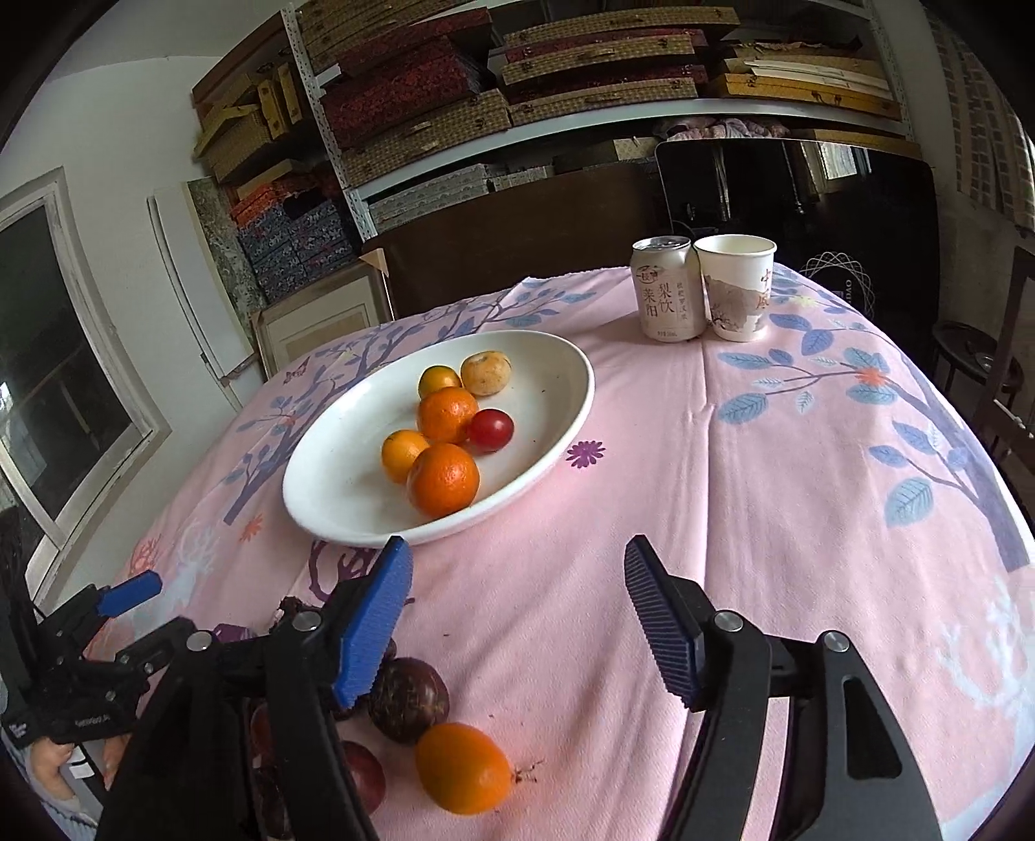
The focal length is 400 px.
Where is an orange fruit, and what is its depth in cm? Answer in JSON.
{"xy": [444, 480], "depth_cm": 21.5}
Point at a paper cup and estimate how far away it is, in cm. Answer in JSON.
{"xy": [735, 261], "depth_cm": 25.6}
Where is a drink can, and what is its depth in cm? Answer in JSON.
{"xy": [666, 270], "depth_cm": 29.7}
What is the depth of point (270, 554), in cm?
26.8
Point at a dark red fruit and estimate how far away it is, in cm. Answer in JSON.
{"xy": [407, 696], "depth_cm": 14.0}
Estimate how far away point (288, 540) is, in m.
0.275
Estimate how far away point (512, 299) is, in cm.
52.6
